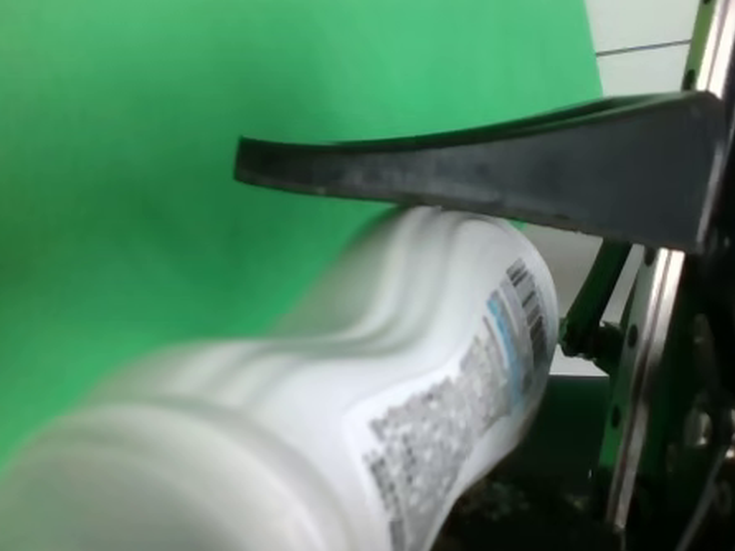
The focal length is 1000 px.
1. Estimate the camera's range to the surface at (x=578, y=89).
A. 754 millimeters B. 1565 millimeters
A. 754 millimeters
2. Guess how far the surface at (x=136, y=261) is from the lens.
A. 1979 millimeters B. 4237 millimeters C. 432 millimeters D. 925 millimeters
C. 432 millimeters
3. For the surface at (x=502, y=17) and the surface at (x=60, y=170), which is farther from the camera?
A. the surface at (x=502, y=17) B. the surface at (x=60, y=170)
A. the surface at (x=502, y=17)
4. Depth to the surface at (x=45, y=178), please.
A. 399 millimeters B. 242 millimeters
A. 399 millimeters
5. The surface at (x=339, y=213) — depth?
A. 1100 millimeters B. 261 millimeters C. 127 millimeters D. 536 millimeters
D. 536 millimeters
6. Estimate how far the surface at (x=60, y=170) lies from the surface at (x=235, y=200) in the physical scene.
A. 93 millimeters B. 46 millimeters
A. 93 millimeters
